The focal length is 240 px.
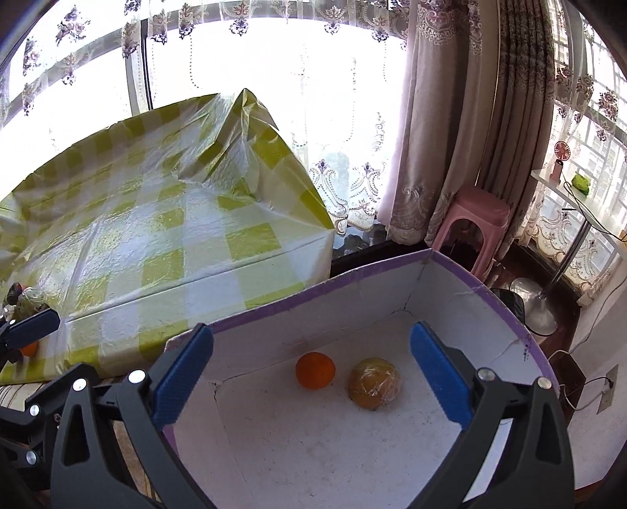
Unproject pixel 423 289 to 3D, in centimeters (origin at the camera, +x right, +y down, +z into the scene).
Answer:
(14.5, 4.2, 29.2)

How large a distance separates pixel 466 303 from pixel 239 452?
30.5 centimetres

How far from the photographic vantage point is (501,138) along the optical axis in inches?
34.45

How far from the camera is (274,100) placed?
663 millimetres

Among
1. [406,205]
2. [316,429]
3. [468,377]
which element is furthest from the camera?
[406,205]

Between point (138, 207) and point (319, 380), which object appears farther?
point (138, 207)

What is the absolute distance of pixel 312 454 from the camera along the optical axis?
0.191m

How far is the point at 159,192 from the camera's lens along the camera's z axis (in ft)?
1.281

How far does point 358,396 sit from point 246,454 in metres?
0.140

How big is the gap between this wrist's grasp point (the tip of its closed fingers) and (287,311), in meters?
0.091

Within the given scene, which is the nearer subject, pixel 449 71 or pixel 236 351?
pixel 236 351

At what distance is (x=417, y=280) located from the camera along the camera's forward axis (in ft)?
0.960

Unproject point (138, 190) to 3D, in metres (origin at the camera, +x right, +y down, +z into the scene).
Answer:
(-0.379, -0.148, 0.409)

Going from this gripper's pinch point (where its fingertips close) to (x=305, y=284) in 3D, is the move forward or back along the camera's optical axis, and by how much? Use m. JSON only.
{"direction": "forward", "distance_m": 0.097}

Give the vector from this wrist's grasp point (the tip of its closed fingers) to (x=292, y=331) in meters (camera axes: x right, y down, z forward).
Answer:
(-0.022, 0.039, 0.111)

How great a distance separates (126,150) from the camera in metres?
0.464

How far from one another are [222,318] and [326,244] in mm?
134

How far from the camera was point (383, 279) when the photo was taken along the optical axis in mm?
258

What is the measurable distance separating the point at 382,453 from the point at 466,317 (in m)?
0.184

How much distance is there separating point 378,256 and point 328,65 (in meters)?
0.938

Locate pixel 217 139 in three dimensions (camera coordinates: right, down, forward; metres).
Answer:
(-0.167, -0.206, 0.362)

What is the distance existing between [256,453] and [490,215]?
1.095 metres

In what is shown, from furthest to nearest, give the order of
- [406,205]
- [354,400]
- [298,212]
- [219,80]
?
[406,205] → [219,80] → [298,212] → [354,400]

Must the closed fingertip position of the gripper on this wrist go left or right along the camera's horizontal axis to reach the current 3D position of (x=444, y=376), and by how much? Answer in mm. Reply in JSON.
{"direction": "right", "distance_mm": 47}

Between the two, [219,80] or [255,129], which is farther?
[219,80]

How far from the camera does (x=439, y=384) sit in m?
0.074

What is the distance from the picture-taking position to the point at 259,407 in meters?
0.230
